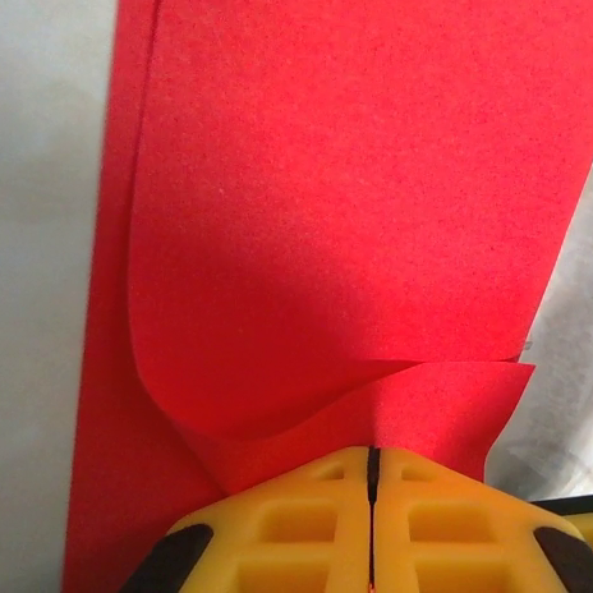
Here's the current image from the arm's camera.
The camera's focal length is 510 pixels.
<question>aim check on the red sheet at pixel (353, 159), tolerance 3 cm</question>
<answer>No</answer>
